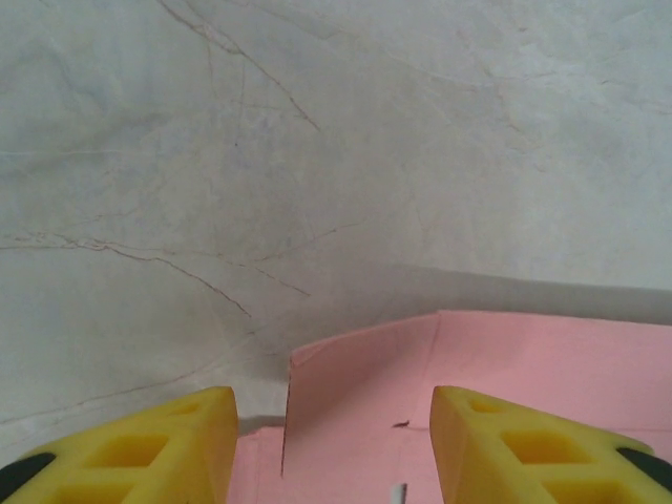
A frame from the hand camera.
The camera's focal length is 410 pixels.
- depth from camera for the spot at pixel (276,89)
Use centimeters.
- That's 11.2 cm.
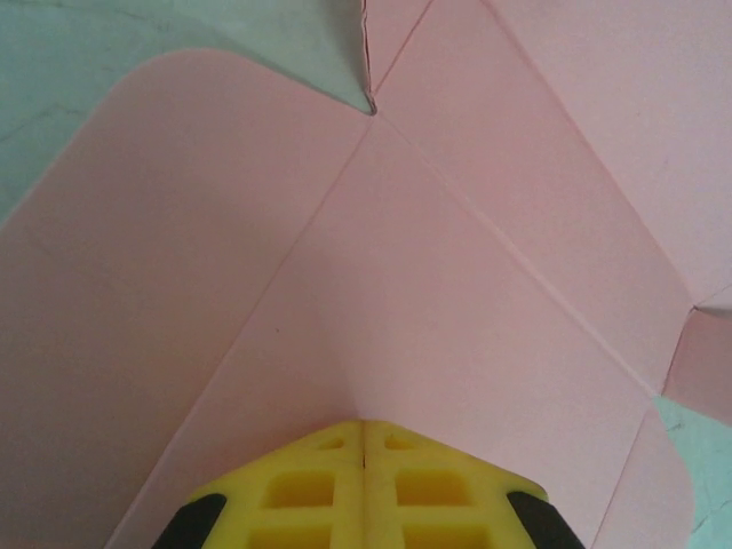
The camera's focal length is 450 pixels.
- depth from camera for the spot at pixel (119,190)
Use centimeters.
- That's 7.1 cm.
